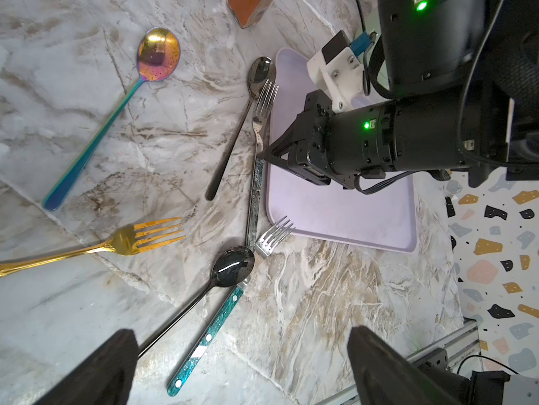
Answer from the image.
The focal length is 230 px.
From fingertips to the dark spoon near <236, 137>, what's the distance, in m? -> 0.242 m
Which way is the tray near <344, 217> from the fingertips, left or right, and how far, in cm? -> 16.9 cm right
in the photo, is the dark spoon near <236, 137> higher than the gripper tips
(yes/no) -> yes
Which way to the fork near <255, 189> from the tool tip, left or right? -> right
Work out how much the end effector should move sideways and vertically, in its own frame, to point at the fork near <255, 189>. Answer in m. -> 0.014 m right, then 0.023 m down
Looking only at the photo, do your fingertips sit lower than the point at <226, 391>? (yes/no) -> no
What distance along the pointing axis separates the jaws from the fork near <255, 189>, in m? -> 0.214 m
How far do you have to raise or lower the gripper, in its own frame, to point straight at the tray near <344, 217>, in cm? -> 9.5 cm down
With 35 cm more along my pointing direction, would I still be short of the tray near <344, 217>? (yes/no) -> no
